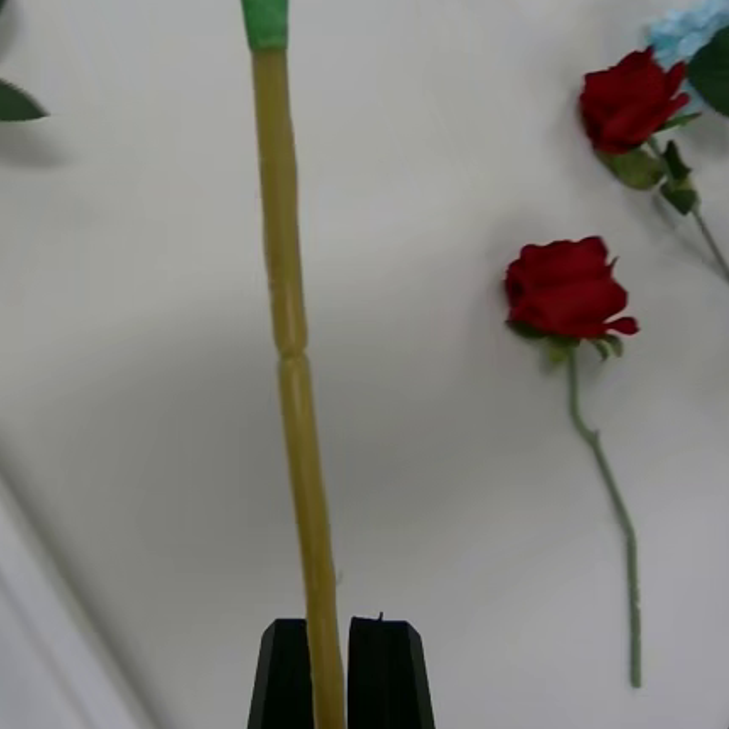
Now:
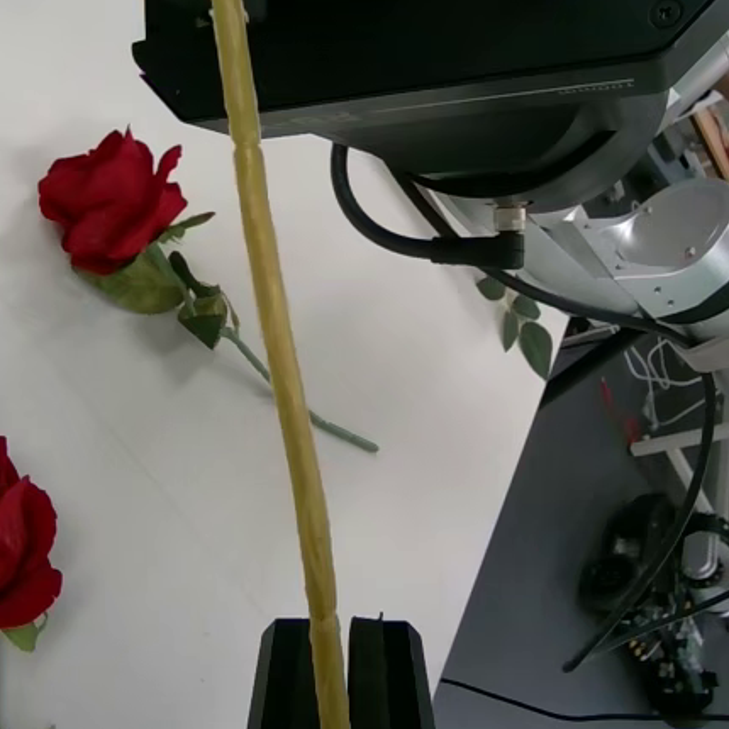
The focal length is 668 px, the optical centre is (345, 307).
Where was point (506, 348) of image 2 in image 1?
out of view
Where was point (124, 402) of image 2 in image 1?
[624, 246]
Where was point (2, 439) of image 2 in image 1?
[595, 237]
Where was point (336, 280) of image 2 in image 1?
out of view
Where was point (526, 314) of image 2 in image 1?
out of view
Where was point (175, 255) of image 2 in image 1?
[670, 143]
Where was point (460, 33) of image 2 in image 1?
out of view
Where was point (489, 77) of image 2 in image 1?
out of view
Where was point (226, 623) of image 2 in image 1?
[688, 411]
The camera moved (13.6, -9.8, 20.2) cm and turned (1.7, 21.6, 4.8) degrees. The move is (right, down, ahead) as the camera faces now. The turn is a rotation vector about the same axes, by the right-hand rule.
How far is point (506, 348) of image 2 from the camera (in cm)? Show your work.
In image 1: out of view, so can't triangulate
Estimated depth ≈ 73.8 cm
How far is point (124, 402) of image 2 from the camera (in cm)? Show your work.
In image 1: (624, 246)
Lens distortion: small
With the camera's turn undone = (624, 246) rotated by (-1.7, -21.6, -4.8) degrees = (353, 259)
Shift in x = 353 - 124 = 229 px
Pixels from centre = 353 - 345 = 8 px
Depth = (focal length · move right - pixels from centre · move ahead) / shift = (668 · 13.6 - 8 · 20.2) / 229 = (9084.8 - 161.6) / 229 = 8923.2 / 229 = 39.0 cm
